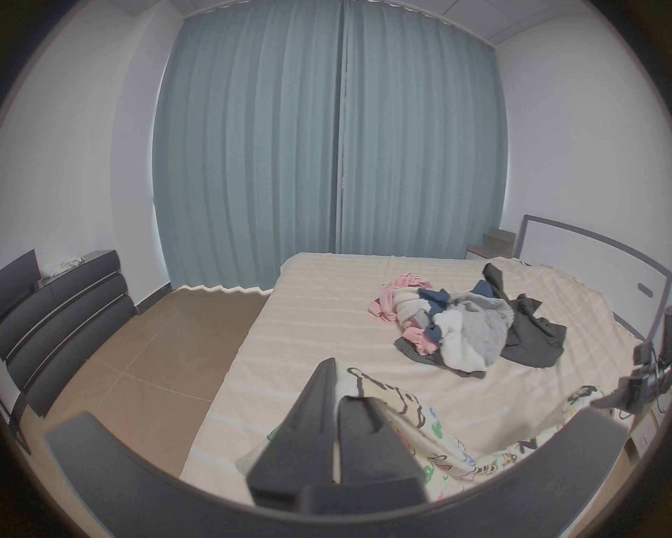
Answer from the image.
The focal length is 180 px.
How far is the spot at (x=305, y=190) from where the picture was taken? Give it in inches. Roughly 49.4 inches.
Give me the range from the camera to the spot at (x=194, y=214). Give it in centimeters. I'd estimate 122.8 centimeters.
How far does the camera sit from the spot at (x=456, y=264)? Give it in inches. It's 42.5 inches away.
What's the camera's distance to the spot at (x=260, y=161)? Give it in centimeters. Around 114.8 centimeters.
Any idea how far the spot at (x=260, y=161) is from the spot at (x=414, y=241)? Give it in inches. They're about 54.2 inches apart.
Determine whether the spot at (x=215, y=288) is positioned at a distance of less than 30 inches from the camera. no
